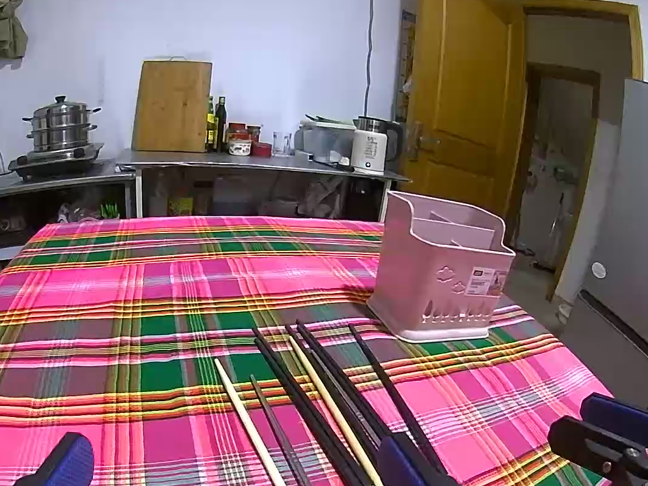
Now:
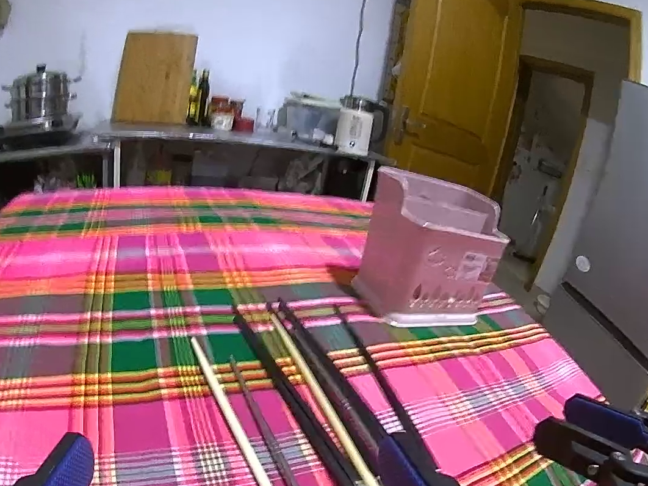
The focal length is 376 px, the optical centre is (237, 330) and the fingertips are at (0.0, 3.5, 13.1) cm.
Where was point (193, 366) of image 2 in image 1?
[217, 385]
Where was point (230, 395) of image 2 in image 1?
[251, 410]
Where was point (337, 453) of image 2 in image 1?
[350, 461]
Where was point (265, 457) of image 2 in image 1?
[283, 466]
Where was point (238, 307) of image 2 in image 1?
[259, 329]
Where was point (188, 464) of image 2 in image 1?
[212, 472]
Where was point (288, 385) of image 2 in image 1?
[305, 400]
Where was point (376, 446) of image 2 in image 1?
[382, 450]
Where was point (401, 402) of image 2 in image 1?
[413, 414]
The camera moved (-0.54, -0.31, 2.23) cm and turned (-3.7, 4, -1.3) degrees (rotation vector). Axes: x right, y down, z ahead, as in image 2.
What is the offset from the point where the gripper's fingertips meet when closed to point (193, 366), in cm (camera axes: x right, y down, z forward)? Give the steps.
Same point in image 1: (217, 385)
Lens distortion: small
Corrected for the turn = (217, 385) rotated by (3.7, -4, 1.3) degrees = (190, 360)
Shift in y = 360 − 366 = -6 px, too small to triangulate
Depth ≈ 28.0 cm
Right of the camera = (x − centre x) × depth / focal length = (193 − 237) × 28.0 / 376 = -3.3 cm
Down from the camera = (y − centre y) × depth / focal length = (366 − 330) × 28.0 / 376 = 2.7 cm
Offset = (right, down, depth) − fingertips = (-3.3, 2.7, 28.0) − (0.0, 3.5, 13.1) = (-3.3, -0.8, 14.9) cm
Between the fingers? no
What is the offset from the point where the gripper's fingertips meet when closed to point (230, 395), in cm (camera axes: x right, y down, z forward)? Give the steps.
Same point in image 1: (251, 410)
Lens distortion: too large to triangulate
Depth ≈ 26.2 cm
Right of the camera = (x − centre x) × depth / focal length = (230 − 237) × 26.2 / 376 = -0.5 cm
Down from the camera = (y − centre y) × depth / focal length = (395 − 330) × 26.2 / 376 = 4.5 cm
Offset = (right, down, depth) − fingertips = (-0.5, 4.5, 26.2) − (0.0, 3.5, 13.1) = (-0.5, 1.0, 13.1) cm
Between the fingers? no
